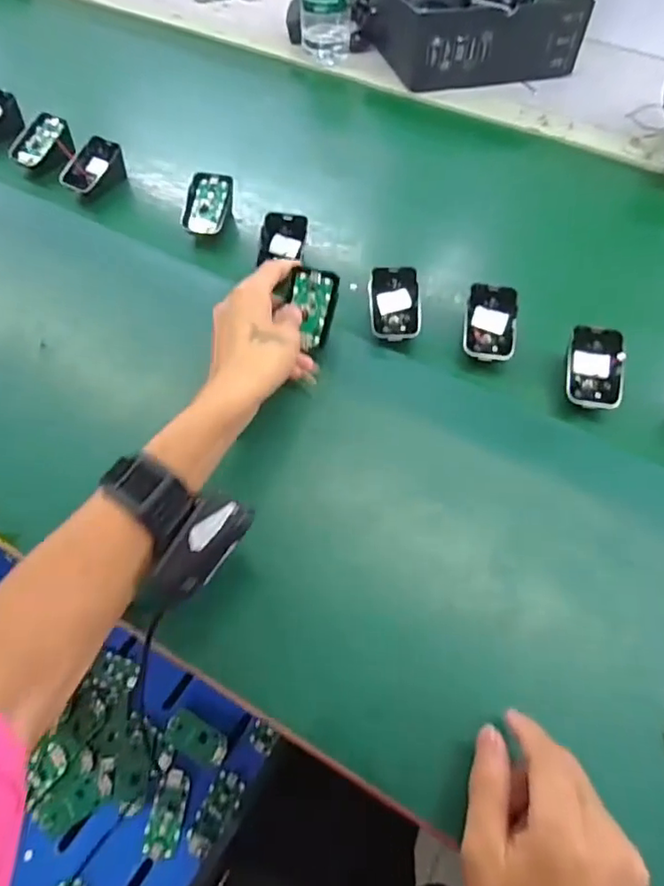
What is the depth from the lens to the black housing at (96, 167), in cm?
62.4
